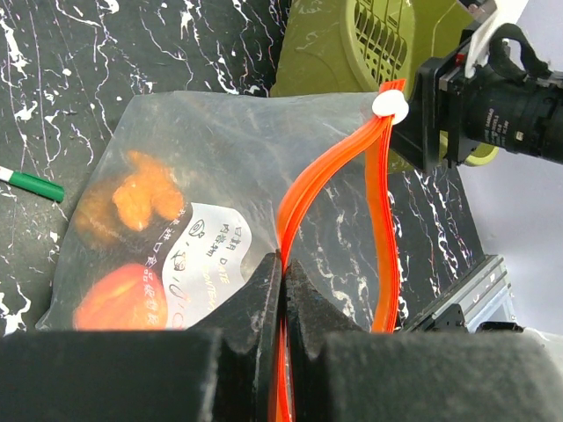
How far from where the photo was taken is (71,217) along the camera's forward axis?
34.2 centimetres

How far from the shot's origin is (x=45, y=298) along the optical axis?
323 millimetres

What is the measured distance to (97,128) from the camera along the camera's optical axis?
0.364 m

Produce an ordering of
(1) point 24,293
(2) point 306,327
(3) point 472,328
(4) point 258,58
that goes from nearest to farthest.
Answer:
1. (2) point 306,327
2. (1) point 24,293
3. (4) point 258,58
4. (3) point 472,328

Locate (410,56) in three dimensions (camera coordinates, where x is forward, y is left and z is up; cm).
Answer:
(63.5, -21.7, 26.0)

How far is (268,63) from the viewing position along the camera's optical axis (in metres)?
0.492

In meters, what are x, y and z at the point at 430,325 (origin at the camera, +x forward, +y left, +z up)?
(0.608, -0.242, -0.186)

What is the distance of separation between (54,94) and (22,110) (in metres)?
0.031

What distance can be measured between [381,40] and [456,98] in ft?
1.222

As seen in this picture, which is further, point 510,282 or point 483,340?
point 510,282

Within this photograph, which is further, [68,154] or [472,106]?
[68,154]

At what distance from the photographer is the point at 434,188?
0.669m

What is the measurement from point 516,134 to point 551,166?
0.467 m

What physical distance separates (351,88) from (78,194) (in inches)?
10.65

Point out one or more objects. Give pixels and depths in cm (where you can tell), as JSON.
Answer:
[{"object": "green cap", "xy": [38, 185], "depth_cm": 32.4}, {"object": "white slider", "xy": [391, 105], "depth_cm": 16.4}, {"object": "red-orange zipper", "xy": [326, 176]}]

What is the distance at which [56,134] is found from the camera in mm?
343

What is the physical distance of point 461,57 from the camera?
0.276 m

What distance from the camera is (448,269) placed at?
2.188 feet
